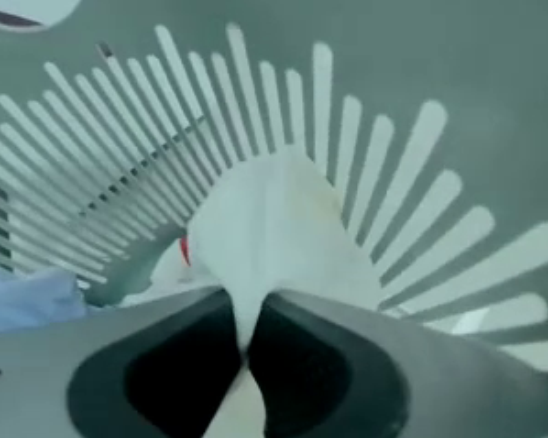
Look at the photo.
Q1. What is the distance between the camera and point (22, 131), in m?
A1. 0.129 m.

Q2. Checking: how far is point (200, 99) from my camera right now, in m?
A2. 0.132 m.

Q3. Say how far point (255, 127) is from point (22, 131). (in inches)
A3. 5.9 in.

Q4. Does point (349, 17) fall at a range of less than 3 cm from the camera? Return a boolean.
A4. False

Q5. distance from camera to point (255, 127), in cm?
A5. 13.7 cm.

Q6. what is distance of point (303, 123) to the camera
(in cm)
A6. 11.1 cm.

